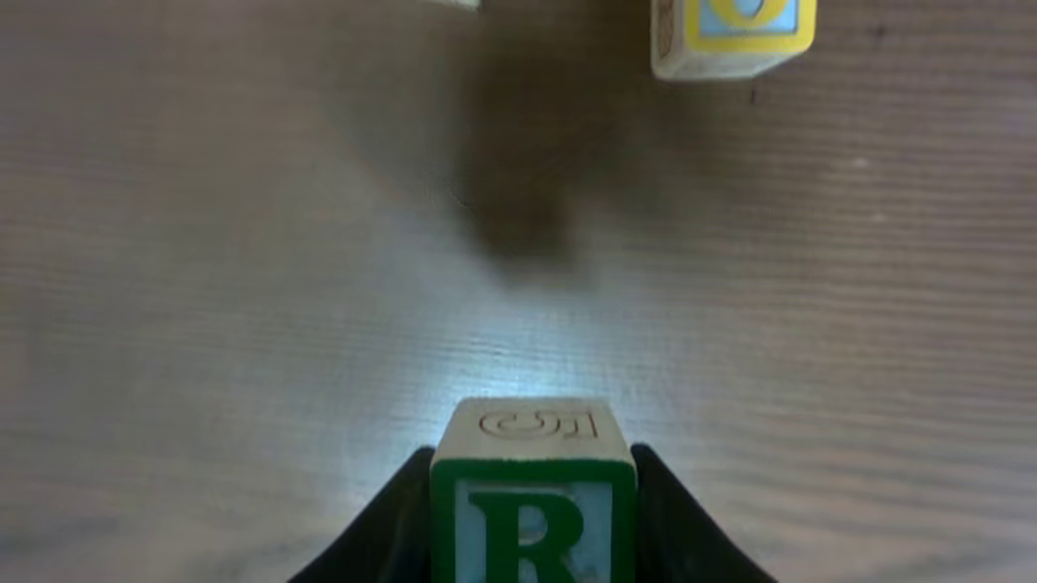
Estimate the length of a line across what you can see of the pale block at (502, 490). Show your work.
Physical size ≈ 2.9 cm
Edge pixels: (431, 490), (634, 490)
Apparent size = 634 - 431 = 203 px
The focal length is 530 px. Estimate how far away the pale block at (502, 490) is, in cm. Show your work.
Distance from the camera = focal length × physical size / apparent size = 530 × 2.9 / 203 = 7.6 cm
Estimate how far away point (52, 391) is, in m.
0.17
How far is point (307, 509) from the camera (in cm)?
17.4
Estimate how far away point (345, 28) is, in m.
0.14
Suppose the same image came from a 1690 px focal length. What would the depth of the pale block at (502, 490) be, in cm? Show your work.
Distance from the camera = focal length × physical size / apparent size = 1690 × 2.9 / 203 = 24.1 cm
